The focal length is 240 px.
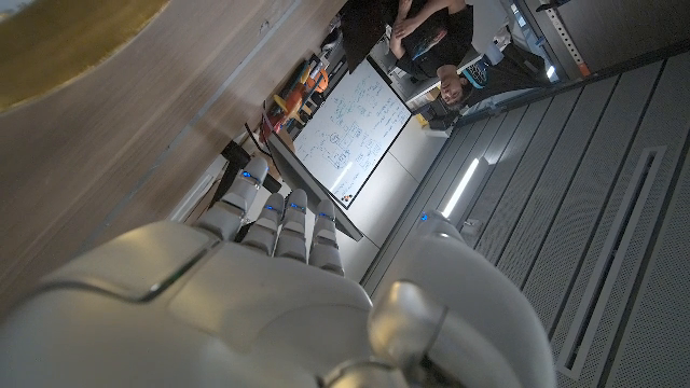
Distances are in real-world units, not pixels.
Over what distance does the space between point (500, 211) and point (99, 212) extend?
2192 millimetres

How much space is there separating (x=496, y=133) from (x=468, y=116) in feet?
1.827

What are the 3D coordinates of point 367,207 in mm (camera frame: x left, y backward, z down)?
(-291, -2595, 77)

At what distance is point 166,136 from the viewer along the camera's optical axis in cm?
27.5

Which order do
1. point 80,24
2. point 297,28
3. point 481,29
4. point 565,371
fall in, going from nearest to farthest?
point 80,24 < point 297,28 < point 565,371 < point 481,29

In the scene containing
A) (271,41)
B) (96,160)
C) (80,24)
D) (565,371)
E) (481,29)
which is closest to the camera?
(80,24)

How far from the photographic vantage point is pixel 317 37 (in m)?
0.625

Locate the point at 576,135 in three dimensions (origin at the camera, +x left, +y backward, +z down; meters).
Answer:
(-1.694, -1.715, -0.428)

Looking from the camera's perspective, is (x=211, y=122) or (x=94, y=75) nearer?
(x=94, y=75)

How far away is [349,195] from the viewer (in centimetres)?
230.9

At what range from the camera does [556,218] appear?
1.497 m

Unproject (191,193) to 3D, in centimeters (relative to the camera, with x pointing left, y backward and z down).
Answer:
(35.3, -56.6, -1.4)

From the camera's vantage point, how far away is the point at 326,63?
1.253m

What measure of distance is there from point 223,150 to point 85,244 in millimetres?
362

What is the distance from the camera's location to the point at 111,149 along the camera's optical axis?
206 mm

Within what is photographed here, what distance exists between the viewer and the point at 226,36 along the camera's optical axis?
0.804 ft

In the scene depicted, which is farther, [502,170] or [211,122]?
[502,170]

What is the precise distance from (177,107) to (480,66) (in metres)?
2.534

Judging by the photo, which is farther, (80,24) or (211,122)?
(211,122)

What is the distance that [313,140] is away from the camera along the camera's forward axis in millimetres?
2116

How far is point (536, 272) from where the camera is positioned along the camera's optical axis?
4.638 ft

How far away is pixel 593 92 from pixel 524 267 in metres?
1.415

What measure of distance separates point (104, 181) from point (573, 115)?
8.636ft
